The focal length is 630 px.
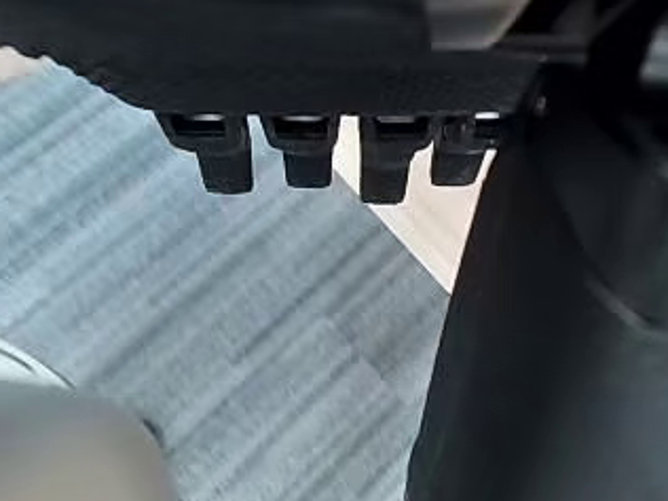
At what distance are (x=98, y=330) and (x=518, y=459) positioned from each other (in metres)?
0.59

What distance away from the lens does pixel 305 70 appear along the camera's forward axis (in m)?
0.07

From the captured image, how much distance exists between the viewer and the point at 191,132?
113mm

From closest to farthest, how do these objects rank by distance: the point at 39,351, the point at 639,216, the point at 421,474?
the point at 639,216
the point at 421,474
the point at 39,351

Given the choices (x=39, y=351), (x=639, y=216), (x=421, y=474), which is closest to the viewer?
(x=639, y=216)

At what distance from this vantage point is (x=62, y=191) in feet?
2.02

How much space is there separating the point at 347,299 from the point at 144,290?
0.20 meters

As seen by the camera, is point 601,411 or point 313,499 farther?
point 313,499

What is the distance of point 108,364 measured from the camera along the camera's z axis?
1.924ft

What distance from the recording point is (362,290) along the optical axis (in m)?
0.66

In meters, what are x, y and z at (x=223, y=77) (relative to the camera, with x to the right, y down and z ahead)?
(-0.012, -0.019, 0.071)

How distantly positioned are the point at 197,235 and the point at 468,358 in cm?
59.5

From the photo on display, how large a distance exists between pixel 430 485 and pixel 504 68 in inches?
1.71

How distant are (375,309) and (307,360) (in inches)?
3.57

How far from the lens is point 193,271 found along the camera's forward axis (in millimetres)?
626

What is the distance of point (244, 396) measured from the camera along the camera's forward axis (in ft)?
1.99

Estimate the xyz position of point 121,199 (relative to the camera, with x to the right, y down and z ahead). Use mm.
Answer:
(-206, -49, 628)

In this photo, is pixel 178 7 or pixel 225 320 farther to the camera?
pixel 225 320

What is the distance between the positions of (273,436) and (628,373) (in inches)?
23.11

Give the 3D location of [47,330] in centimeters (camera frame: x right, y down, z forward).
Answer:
(-26.2, 7.4, 58.2)

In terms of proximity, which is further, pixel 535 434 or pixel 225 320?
pixel 225 320

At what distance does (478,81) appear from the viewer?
0.07m

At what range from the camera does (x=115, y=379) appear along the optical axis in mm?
584
